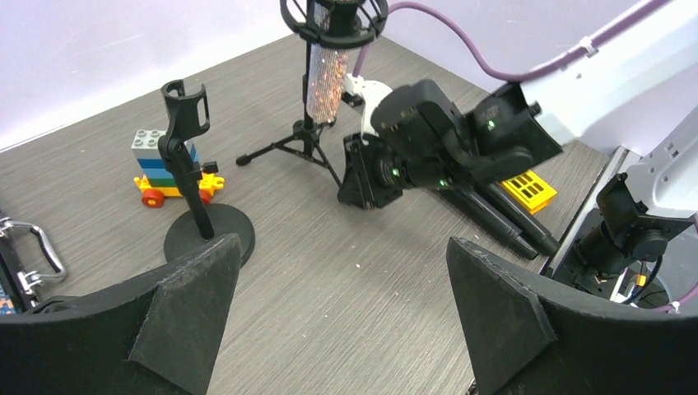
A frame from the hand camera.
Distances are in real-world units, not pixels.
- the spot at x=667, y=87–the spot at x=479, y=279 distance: 28 inches.
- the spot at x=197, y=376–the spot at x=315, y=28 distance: 12 inches.
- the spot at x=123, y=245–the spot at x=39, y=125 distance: 11 inches.
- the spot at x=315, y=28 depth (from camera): 13 inches.
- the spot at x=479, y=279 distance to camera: 4 inches.
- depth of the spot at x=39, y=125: 22 inches.
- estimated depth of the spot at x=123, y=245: 18 inches.
